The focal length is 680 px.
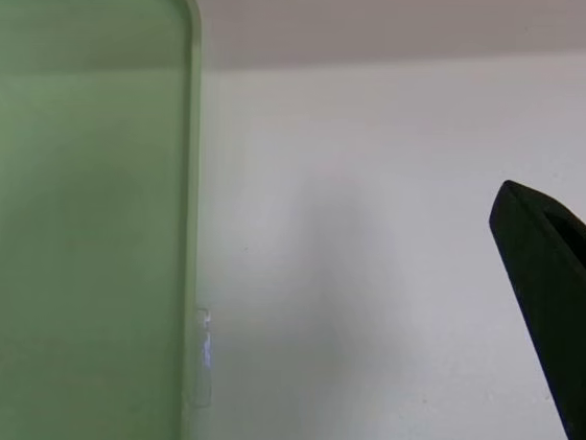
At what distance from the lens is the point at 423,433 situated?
0.669ft

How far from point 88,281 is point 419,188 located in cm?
11.1

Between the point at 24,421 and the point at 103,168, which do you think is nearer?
the point at 24,421

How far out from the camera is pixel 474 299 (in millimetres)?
217

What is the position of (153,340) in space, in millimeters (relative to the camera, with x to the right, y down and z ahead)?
(-44, 38, 208)

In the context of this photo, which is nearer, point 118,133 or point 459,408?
point 459,408

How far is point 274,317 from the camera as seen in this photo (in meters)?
0.213

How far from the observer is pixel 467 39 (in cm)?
24.6

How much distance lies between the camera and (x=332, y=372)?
20.8cm

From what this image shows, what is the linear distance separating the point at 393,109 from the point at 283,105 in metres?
0.036

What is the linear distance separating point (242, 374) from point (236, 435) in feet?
0.059

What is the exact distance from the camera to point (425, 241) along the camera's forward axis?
22.2 centimetres

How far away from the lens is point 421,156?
23.2 cm

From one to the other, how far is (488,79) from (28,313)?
17.1 cm

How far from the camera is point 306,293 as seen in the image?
0.708ft

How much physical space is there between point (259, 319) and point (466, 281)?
2.51 inches

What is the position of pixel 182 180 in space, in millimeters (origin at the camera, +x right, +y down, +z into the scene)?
(-37, -13, 224)

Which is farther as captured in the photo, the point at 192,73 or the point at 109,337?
the point at 192,73

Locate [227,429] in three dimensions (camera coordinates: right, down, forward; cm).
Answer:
(-2.0, 6.3, 20.1)

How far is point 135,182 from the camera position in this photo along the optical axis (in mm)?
224

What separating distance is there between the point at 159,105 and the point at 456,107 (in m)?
0.100
